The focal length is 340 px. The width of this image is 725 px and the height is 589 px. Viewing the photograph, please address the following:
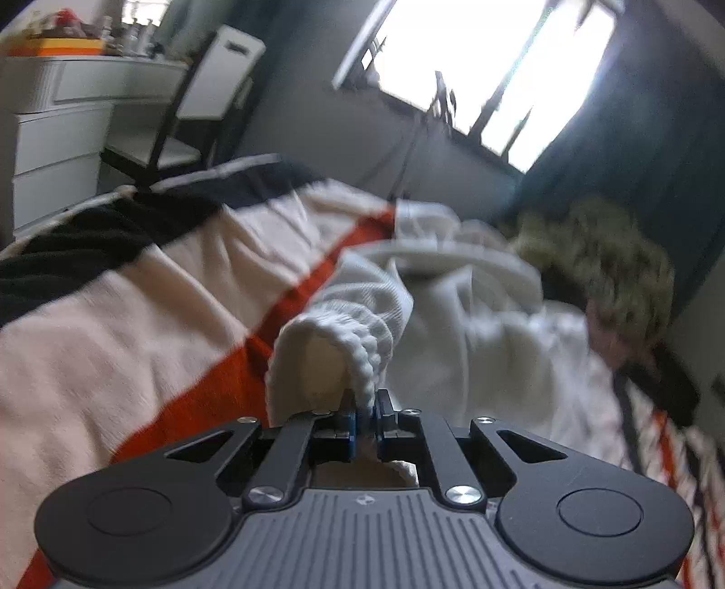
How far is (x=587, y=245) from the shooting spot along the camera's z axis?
1314 mm

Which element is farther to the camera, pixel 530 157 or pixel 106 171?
pixel 530 157

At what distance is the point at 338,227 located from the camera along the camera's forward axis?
0.47 m

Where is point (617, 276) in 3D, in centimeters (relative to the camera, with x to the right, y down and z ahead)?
(116.5, -13.4, 121.2)

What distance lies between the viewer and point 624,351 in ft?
3.66

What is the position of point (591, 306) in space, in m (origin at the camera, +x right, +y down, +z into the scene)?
(0.975, 0.008, 1.205)

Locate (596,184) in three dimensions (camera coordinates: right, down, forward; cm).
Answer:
(118.4, -62.1, 132.9)

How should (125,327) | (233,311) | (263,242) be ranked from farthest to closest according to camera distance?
(263,242), (233,311), (125,327)

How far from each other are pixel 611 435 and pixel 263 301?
2.038 ft

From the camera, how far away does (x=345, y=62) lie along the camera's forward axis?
140.4 cm

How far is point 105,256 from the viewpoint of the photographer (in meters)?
0.20

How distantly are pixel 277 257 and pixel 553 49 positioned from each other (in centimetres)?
196.9

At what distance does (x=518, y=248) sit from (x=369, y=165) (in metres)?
0.84

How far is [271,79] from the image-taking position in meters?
1.48

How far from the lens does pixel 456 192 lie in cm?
158.1

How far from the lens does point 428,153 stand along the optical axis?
5.006ft

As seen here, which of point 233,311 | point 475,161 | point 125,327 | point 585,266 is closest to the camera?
point 125,327

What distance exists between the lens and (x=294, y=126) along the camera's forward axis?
1.58 meters

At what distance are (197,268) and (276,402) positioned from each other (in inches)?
7.15

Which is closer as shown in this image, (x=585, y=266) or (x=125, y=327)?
(x=125, y=327)

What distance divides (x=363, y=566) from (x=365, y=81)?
6.330 ft

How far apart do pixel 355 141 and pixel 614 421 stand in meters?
1.61

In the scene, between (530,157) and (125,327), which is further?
(530,157)
